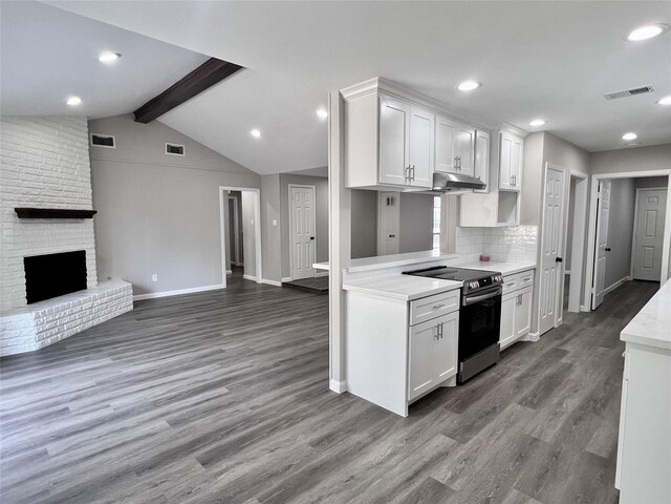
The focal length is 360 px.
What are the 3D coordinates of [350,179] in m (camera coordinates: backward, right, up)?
(-2.94, 0.12, 0.59)

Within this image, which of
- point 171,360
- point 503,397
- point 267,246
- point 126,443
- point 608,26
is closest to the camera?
point 608,26

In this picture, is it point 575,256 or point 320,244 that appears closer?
point 575,256

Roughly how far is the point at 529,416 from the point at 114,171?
6603mm

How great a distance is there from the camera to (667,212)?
493 cm

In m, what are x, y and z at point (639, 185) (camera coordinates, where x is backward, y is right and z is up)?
(-7.95, 6.64, 1.46)

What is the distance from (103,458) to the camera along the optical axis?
227 cm

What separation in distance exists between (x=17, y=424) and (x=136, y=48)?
3350 millimetres

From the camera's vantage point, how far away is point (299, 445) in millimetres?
2385

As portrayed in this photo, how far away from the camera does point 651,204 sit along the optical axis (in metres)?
7.89

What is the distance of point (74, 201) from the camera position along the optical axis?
208 inches

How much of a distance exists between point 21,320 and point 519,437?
500 cm

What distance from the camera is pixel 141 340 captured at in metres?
4.39

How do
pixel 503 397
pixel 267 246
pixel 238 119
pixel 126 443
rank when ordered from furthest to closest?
pixel 267 246 > pixel 238 119 > pixel 503 397 > pixel 126 443

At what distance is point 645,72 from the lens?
8.32ft

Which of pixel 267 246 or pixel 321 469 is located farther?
pixel 267 246

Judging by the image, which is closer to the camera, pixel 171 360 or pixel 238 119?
pixel 171 360

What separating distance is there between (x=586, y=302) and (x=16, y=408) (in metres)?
6.99

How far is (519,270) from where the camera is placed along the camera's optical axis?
399 centimetres

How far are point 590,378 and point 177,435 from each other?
3.56 meters

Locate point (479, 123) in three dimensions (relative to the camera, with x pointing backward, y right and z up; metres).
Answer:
(-3.80, 1.50, 1.34)

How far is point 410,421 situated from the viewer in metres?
2.66

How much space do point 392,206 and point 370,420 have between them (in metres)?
6.23
